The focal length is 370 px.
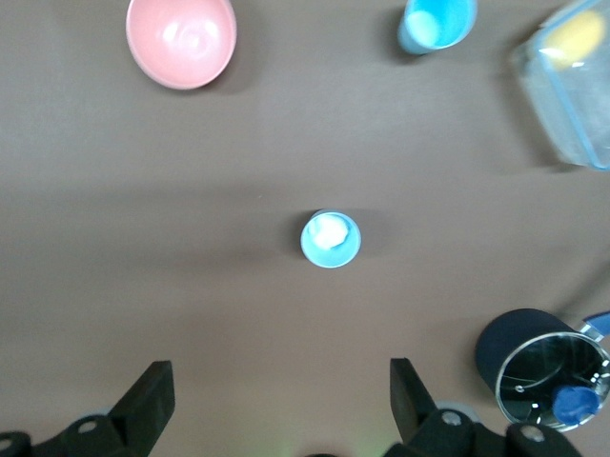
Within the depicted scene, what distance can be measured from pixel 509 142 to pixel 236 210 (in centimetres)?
41.8

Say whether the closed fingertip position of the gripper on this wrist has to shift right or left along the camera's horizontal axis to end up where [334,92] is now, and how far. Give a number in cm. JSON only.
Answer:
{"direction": "right", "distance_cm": 4.9}

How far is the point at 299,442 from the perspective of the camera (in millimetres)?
670

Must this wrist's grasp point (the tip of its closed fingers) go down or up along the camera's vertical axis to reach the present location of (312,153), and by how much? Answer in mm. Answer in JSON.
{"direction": "up", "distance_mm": 172}

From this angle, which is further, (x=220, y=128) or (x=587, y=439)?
(x=587, y=439)

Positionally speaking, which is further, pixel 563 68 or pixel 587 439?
pixel 587 439

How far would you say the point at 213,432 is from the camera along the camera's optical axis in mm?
664

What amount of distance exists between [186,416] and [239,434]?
102 millimetres

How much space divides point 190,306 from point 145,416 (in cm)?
50.4

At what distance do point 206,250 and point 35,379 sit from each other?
1.291ft

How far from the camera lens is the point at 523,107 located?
0.527 meters

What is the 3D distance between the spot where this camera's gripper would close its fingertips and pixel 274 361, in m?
0.495

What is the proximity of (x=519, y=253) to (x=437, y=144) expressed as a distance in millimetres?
223

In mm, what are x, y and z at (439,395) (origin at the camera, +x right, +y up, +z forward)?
(233, -292, 645)

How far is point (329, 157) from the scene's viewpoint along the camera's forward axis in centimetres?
54.6

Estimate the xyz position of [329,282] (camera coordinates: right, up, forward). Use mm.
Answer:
(35, -84, 594)

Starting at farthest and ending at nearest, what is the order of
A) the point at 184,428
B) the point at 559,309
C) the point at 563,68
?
1. the point at 184,428
2. the point at 559,309
3. the point at 563,68

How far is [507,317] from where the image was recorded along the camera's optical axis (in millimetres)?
597

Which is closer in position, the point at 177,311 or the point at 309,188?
the point at 309,188

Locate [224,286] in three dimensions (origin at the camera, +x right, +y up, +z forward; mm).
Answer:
(-134, -91, 595)

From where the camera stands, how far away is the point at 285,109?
1.734 ft

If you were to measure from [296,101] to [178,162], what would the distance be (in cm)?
19.6

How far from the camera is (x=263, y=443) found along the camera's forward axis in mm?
670

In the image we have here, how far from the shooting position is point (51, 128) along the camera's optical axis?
1.756 feet

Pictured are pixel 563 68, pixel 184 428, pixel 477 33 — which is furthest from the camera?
pixel 184 428

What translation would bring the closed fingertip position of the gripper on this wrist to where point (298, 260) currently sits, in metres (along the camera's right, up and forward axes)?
(-0.003, 0.012, 0.422)

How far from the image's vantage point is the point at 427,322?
0.610m
